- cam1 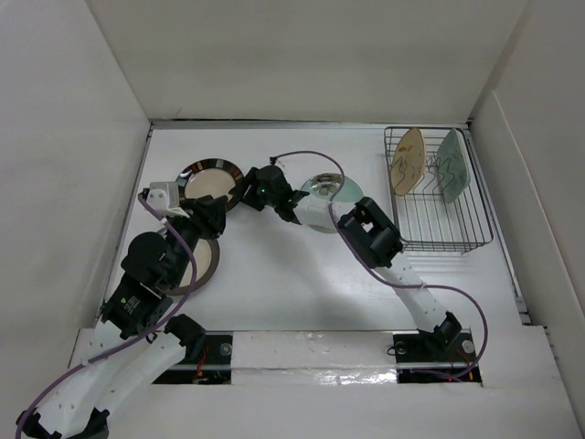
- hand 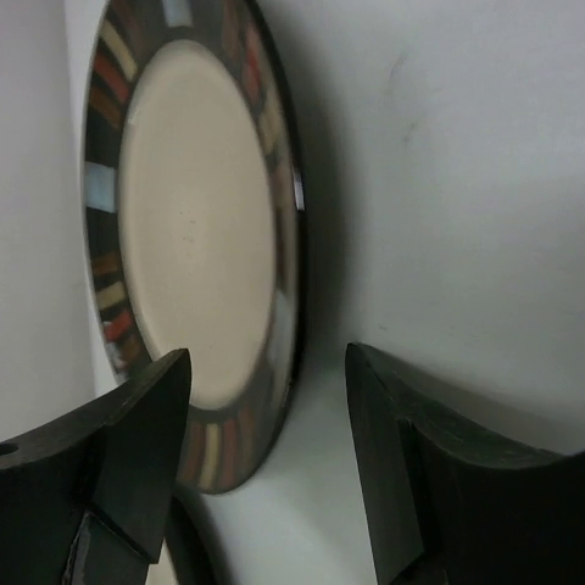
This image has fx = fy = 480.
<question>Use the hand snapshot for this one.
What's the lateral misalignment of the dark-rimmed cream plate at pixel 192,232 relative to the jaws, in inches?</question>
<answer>left 1.4</answer>
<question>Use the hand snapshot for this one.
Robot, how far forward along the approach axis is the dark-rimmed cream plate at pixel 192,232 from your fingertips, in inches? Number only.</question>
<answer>2.9</answer>
